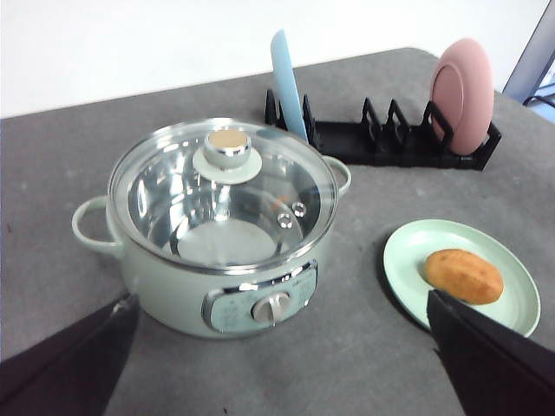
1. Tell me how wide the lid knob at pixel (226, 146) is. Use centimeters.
Probably around 4.5 centimeters.
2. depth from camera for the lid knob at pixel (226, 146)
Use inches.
Somewhere near 15.0 inches.
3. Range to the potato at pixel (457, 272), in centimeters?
That's 49.4 centimeters.
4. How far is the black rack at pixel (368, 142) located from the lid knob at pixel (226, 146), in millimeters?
Close to 426 millimeters.
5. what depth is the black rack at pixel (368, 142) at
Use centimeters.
74.6 centimeters, roughly.
